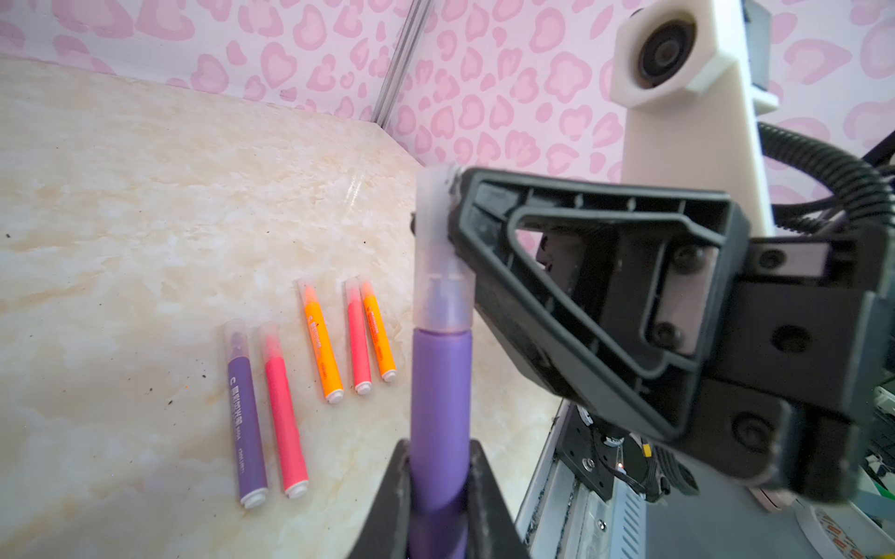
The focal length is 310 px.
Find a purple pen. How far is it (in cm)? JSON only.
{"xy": [445, 443], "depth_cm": 6.9}
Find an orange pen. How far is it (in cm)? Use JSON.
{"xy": [327, 367], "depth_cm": 27.8}
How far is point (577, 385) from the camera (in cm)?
8.9
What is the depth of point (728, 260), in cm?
8.6
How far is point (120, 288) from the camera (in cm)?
24.9
